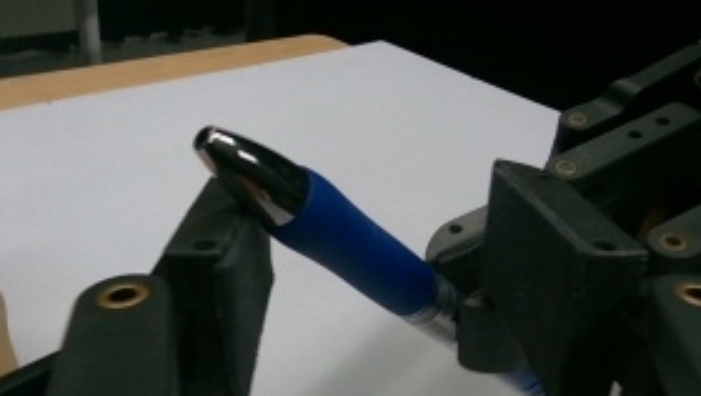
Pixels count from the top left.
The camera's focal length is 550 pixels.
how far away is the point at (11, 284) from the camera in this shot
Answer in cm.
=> About 23.2 cm.
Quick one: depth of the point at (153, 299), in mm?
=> Roughly 72 mm from the viewpoint.
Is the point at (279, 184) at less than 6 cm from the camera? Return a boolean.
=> False
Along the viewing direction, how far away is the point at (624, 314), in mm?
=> The point at (624, 314) sits about 76 mm away.
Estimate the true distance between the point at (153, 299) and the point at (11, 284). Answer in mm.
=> About 202 mm apart.
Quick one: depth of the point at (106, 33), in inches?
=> The point at (106, 33) sits about 89.5 in away.
